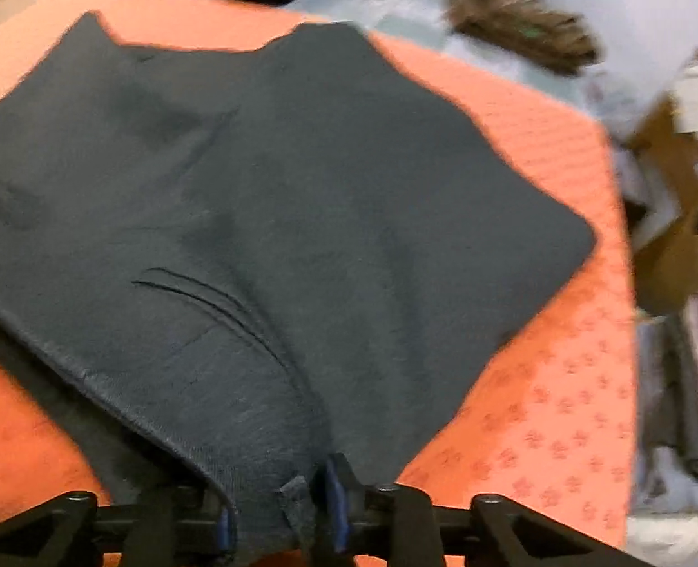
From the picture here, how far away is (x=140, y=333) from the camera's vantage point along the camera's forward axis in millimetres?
172

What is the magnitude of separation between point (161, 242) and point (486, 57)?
51.9cm

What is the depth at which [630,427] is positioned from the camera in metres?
0.26

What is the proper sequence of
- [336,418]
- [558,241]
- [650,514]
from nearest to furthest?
[336,418] → [558,241] → [650,514]

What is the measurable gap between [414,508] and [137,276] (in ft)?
0.53

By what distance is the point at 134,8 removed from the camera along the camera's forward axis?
0.51 meters

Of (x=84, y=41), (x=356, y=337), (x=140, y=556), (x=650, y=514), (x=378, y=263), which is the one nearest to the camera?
(x=140, y=556)

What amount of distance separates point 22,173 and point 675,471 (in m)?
0.79

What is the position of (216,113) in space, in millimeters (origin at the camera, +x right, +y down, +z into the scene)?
(-88, -120, 307)

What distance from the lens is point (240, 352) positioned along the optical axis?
0.17 m

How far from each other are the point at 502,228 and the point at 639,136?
3.480ft

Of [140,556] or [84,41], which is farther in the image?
[84,41]

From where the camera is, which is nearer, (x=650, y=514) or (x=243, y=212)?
(x=243, y=212)

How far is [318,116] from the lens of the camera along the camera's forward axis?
0.32 meters

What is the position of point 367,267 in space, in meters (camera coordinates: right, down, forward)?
(0.009, -0.008, 0.225)

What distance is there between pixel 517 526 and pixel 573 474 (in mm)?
192

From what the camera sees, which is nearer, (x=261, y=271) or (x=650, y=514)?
(x=261, y=271)

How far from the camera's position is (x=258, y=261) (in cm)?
21.7

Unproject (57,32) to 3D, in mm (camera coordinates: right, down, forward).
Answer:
(-345, -333, 456)

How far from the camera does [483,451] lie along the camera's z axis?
234 millimetres

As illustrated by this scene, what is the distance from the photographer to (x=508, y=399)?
0.841 ft

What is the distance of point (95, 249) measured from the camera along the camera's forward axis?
20.7 cm

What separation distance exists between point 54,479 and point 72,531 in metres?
0.15
